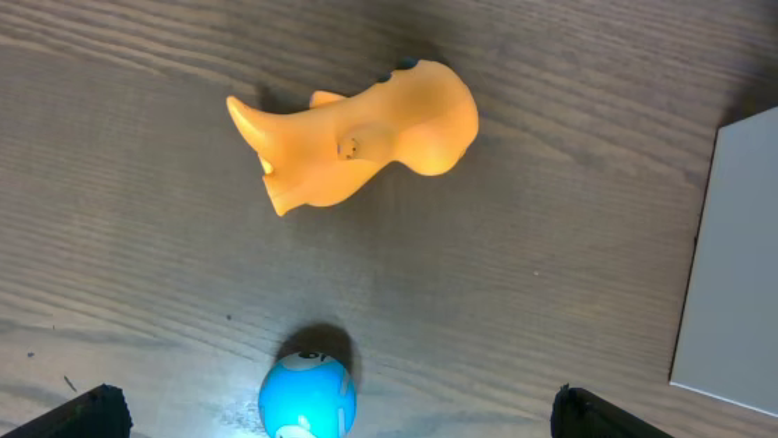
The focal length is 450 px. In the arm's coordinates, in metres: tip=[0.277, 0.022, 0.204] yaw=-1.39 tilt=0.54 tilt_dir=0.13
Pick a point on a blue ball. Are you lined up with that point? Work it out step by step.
Blue ball: pixel (308, 391)
Going straight down, the gripper lands at: (323, 328)
Error right in the picture ~ -0.008 m
Error up in the picture ~ -0.030 m
Picture right, in the arm's axes = (cos(yaw), sin(yaw)) = (cos(-1.39), sin(-1.39)) = (0.180, -0.984)
Picture up, in the arm's axes = (-sin(yaw), cos(yaw)) = (0.984, 0.180)
Move = error right * picture right + error up * picture up = -0.008 * (0.180, -0.984) + (-0.030) * (0.984, 0.180) = (-0.031, 0.002) m
Target = tip + move = (0.277, 0.022) + (-0.031, 0.002) = (0.246, 0.024) m
Distance to move = sqrt((-0.031)**2 + 0.002**2) = 0.031 m
Lined up (within 0.02 m)? 0.031 >= 0.02, so no
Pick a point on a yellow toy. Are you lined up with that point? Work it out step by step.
Yellow toy: pixel (324, 147)
Going straight down, the gripper lands at: (323, 328)
Error right in the picture ~ -0.001 m
Error up in the picture ~ 0.106 m
Picture right, in the arm's axes = (cos(yaw), sin(yaw)) = (cos(-1.39), sin(-1.39)) = (0.180, -0.984)
Picture up, in the arm's axes = (-sin(yaw), cos(yaw)) = (0.984, 0.180)
Move = error right * picture right + error up * picture up = -0.001 * (0.180, -0.984) + 0.106 * (0.984, 0.180) = (0.104, 0.020) m
Target = tip + move = (0.277, 0.022) + (0.104, 0.020) = (0.381, 0.042) m
Distance to move = sqrt(0.104**2 + 0.020**2) = 0.106 m
Lined up (within 0.02 m)? 0.106 >= 0.02, so no
